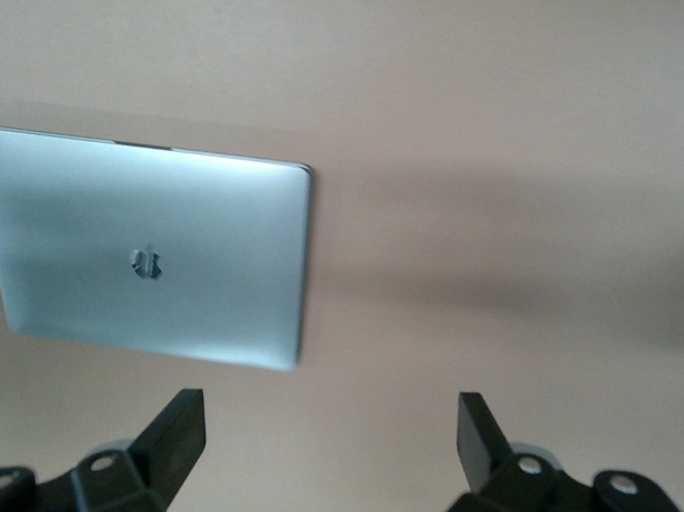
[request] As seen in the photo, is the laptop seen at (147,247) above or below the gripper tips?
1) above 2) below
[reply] 1)
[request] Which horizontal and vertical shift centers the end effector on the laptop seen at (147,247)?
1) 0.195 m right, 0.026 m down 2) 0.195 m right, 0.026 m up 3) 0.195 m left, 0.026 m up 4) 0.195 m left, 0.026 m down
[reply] 3)
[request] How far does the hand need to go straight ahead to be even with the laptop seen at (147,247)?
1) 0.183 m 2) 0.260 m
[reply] 2)
